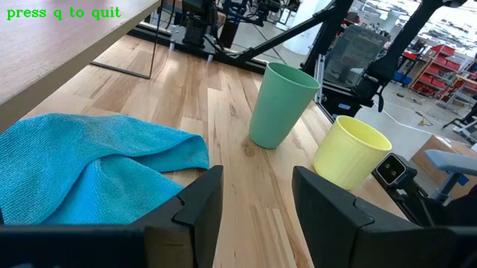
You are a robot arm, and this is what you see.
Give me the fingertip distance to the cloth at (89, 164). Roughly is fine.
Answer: about 17 cm
